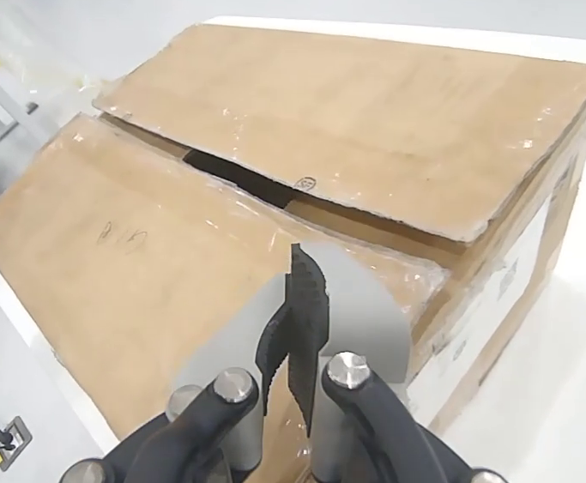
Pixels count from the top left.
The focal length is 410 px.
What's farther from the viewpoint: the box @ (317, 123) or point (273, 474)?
The box @ (317, 123) is further.

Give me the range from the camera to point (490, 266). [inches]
That's 6.1 in.

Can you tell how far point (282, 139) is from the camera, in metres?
Looks like 0.217 m.

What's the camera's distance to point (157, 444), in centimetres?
Approximately 7.1 cm.

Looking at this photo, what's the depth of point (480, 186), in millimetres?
155 mm or so.

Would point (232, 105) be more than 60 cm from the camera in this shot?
no

